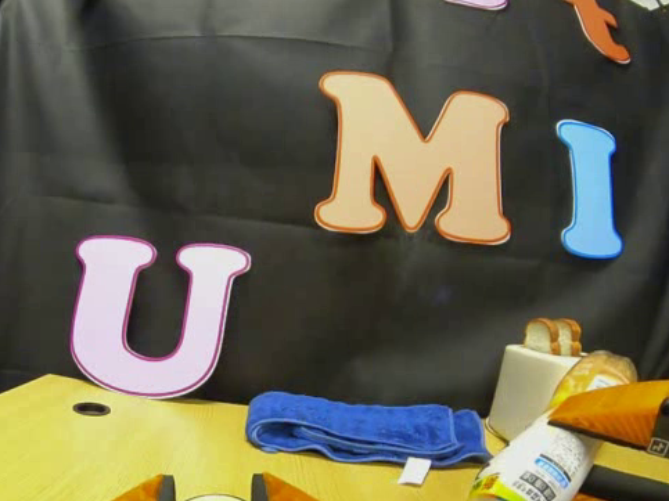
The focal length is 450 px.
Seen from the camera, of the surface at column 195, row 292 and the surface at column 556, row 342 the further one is the surface at column 195, row 292.
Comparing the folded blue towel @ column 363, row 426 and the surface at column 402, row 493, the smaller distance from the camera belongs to the surface at column 402, row 493.
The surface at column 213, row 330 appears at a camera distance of 28 inches.
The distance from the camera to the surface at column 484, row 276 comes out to 32 inches.
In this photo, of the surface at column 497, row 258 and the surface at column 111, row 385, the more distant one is the surface at column 497, row 258.
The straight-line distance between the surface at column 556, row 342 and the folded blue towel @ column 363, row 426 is 12 inches.
